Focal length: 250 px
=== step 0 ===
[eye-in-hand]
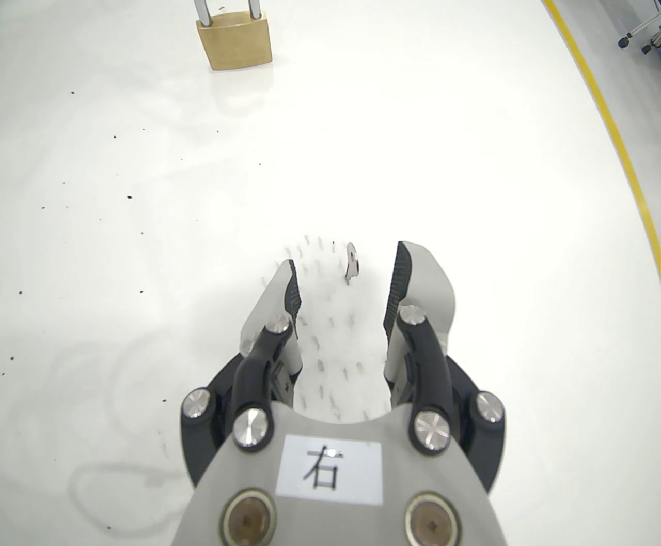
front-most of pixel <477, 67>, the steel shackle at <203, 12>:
The steel shackle at <203, 12>
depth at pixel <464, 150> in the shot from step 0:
188 millimetres
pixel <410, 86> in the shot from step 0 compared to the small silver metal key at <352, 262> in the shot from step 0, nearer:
The small silver metal key at <352, 262> in the shot from step 0
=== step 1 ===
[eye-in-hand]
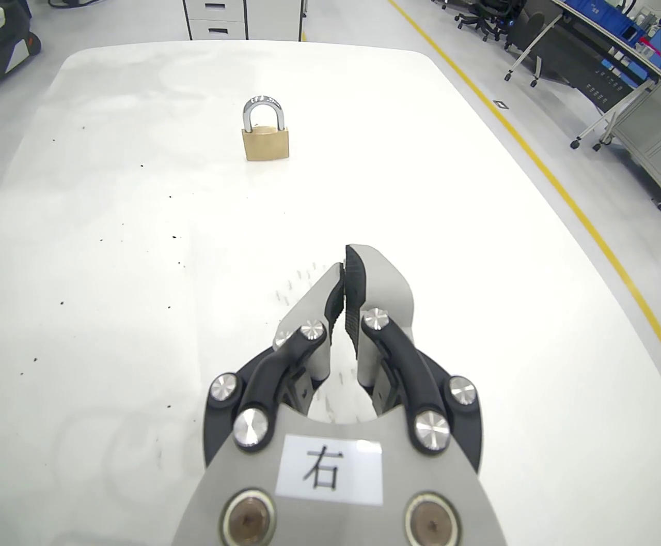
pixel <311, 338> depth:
81 millimetres
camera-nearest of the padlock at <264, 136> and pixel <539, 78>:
The padlock at <264, 136>
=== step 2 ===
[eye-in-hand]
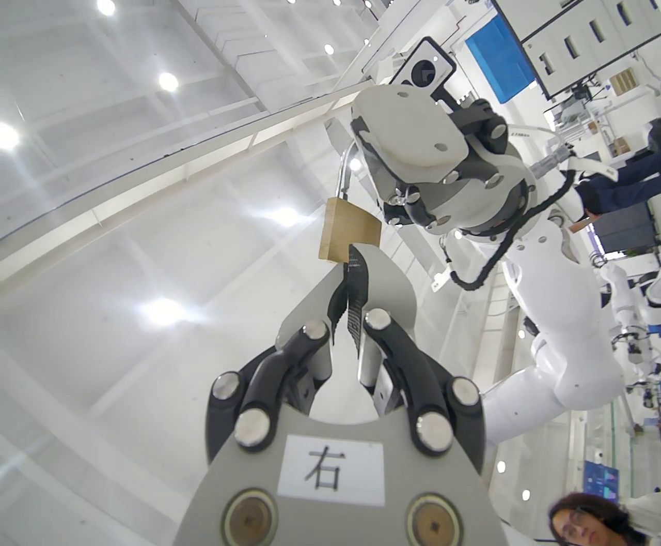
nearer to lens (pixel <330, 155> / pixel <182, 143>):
Pixel <182, 143>
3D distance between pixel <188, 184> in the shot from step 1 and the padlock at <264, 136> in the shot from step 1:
87 millimetres
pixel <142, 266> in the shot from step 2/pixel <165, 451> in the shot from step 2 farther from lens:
Pixel <142, 266> in the shot from step 2
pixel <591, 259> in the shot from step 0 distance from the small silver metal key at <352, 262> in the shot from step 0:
200 millimetres
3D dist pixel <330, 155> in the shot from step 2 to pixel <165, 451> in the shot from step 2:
5178 millimetres
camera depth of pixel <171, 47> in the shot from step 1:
354 millimetres
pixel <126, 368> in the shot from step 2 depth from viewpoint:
2440 millimetres
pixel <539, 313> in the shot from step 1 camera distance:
219 millimetres
